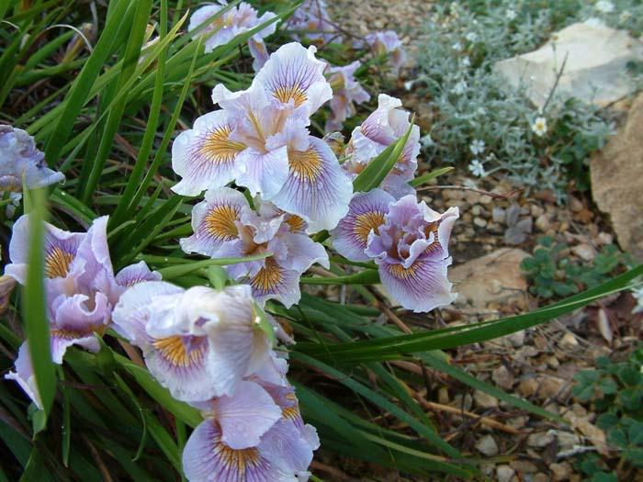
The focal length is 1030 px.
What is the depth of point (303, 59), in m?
0.510
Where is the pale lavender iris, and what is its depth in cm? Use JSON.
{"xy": [269, 142], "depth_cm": 49.0}
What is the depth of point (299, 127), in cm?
49.0
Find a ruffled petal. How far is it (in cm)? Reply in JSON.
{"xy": [315, 187], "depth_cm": 48.6}
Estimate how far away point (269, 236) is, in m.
0.491
